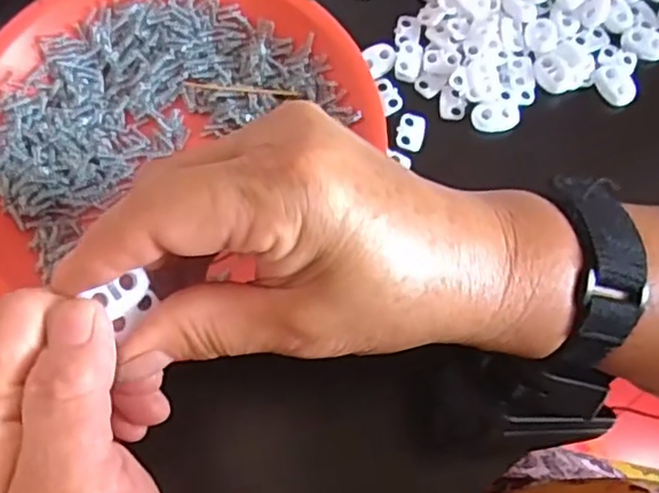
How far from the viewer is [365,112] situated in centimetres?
31.0

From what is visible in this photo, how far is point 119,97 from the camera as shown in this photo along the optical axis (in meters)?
0.328

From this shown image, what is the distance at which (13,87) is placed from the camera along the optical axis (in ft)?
1.035

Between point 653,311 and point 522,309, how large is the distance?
51 millimetres

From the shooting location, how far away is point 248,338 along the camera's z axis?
7.74 inches

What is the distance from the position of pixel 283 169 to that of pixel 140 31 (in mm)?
201

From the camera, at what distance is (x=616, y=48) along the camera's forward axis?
35.2 centimetres

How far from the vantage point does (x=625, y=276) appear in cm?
22.5

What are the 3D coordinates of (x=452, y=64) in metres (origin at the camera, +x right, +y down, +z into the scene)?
(0.061, -0.090, 0.341)

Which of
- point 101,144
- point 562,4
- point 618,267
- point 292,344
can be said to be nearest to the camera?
point 292,344

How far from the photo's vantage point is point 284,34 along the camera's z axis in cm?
33.1

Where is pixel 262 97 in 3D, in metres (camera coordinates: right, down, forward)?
(-0.033, -0.072, 0.328)

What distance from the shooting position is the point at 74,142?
317 millimetres

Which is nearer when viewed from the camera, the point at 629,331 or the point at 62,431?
the point at 62,431

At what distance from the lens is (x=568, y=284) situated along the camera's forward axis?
0.222 metres

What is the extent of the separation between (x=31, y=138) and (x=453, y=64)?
208mm

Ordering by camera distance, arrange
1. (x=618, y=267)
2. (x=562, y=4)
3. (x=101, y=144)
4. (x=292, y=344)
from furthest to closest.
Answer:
(x=562, y=4) → (x=101, y=144) → (x=618, y=267) → (x=292, y=344)

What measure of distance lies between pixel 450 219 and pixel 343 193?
0.043 meters

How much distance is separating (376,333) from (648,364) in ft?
0.351

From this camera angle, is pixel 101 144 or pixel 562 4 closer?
pixel 101 144

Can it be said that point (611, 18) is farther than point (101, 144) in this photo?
Yes

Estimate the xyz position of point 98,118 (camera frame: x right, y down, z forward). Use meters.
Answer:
(-0.113, -0.062, 0.324)

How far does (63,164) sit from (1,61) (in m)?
0.058
